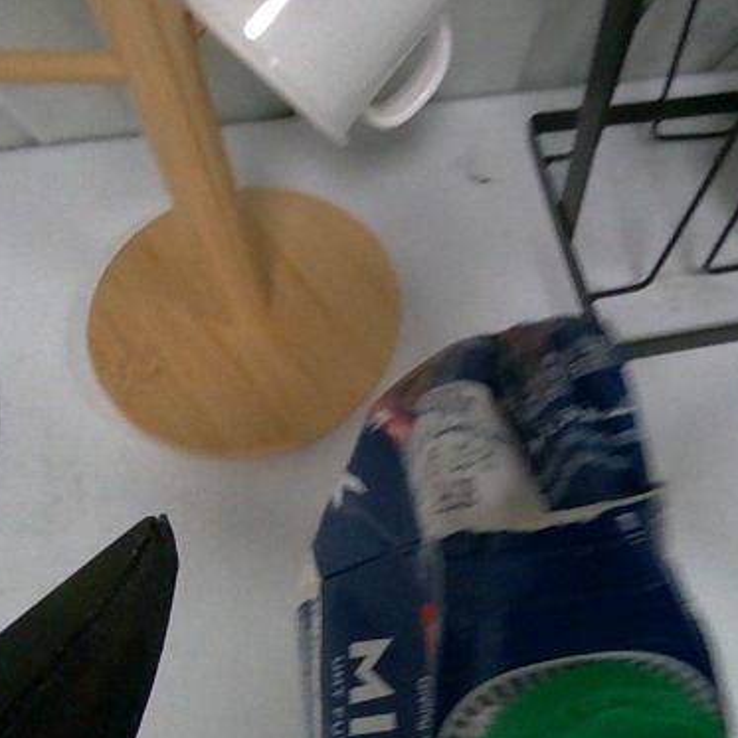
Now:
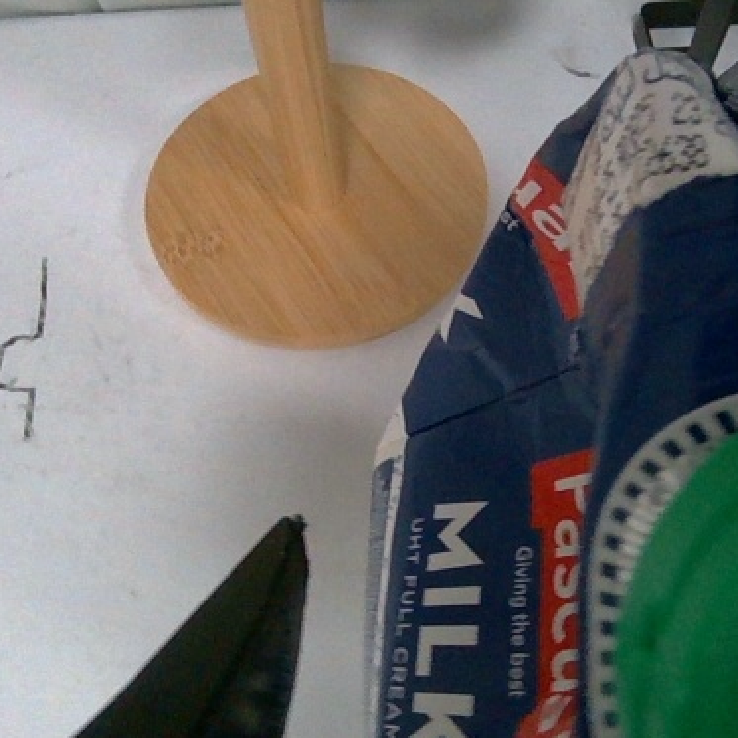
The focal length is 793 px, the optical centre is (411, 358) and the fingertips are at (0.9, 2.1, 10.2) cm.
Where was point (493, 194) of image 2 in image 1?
[408, 302]
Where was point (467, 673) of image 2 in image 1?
out of view
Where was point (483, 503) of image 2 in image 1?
[388, 640]
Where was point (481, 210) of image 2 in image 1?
[395, 320]
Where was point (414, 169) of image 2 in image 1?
[332, 284]
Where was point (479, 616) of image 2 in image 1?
out of view
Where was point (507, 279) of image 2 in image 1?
[379, 466]
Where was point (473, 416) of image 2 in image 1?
[371, 565]
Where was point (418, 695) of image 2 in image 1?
out of view
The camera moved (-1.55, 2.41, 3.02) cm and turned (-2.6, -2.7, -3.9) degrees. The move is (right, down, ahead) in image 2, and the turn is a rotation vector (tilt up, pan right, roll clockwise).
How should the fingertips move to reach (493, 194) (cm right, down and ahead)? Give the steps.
In image 1: (408, 302)
Lens distortion: small
With the camera's turn undone = (408, 302) rotated by (2.6, 2.7, 3.9) degrees = (451, 267)
Shift in y = 267 - 194 = 73 px
Pixels from centre = 267 - 358 = -91 px
Depth = (focal length * move down - pixels from centre * move ahead) / shift = (793 * 2.41 - (-91) * 3.02) / 73 = (1911.13 - (-274.82)) / 73 = 2185.95 / 73 = 29.9 cm
Right of the camera = (x - centre x) * depth / focal length = (493 - 411) * 29.9 / 793 = 3.1 cm
Down from the camera = (y - centre y) * depth / focal length = (194 - 358) * 29.9 / 793 = -6.2 cm
Offset = (right, down, depth) - fingertips = (3.1, -6.2, 29.9) - (0.9, 2.1, 10.2) = (2.2, -8.3, 19.7) cm
Between the fingers? no
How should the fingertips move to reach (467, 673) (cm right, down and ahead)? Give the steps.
In image 1: out of view, so can't triangulate
Depth ~ 12.1 cm
Right of the camera = (x - centre x) * depth / focal length = (467 - 411) * 12.1 / 793 = 0.9 cm
Down from the camera = (y - centre y) * depth / focal length = (673 - 358) * 12.1 / 793 = 4.8 cm
Offset = (right, down, depth) - fingertips = (0.9, 4.8, 12.1) - (0.9, 2.1, 10.2) = (0.0, 2.7, 1.9) cm
Between the fingers? no
